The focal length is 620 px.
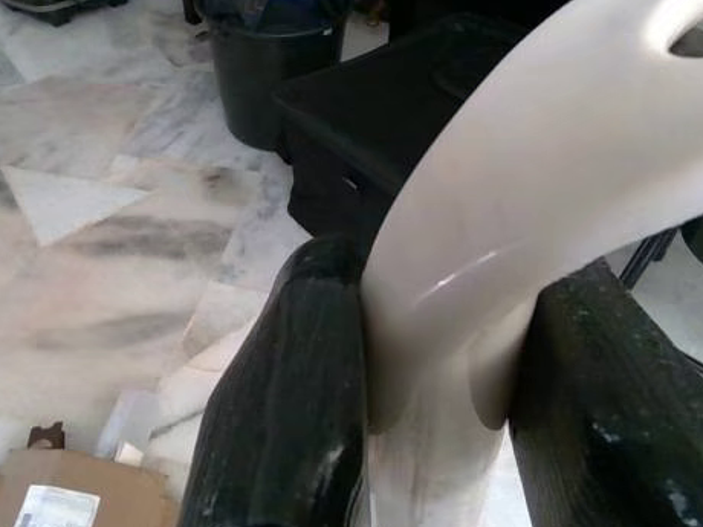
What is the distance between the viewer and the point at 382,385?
76 millimetres

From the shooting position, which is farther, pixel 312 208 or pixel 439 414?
pixel 312 208

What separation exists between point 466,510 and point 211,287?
93.0 cm

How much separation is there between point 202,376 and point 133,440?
130 mm

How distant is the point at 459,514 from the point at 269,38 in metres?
1.019

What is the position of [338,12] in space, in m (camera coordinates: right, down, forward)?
(-0.024, -0.451, 1.096)

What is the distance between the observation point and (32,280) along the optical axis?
0.994 metres

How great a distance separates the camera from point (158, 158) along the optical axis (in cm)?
121.1

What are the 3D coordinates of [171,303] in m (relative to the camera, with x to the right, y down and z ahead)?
(-0.288, 0.063, 0.980)

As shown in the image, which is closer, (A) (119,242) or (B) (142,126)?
(A) (119,242)

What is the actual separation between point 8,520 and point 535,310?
81.5 cm

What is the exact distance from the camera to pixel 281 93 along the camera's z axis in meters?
0.938

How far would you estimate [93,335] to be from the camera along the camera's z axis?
93.2 centimetres

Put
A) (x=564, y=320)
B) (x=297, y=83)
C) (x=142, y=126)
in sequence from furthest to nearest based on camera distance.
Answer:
(x=142, y=126)
(x=297, y=83)
(x=564, y=320)

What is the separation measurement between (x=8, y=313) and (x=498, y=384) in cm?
103.7

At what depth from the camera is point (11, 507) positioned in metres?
0.714

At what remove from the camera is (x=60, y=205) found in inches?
43.75

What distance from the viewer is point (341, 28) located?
108.4 cm

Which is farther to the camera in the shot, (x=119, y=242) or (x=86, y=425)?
(x=119, y=242)

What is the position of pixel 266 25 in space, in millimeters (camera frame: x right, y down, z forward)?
(-147, -413, 1052)

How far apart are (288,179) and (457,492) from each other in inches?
43.96

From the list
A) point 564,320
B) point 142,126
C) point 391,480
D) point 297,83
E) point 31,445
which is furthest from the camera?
point 142,126

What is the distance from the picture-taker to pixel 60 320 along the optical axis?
37.28 inches
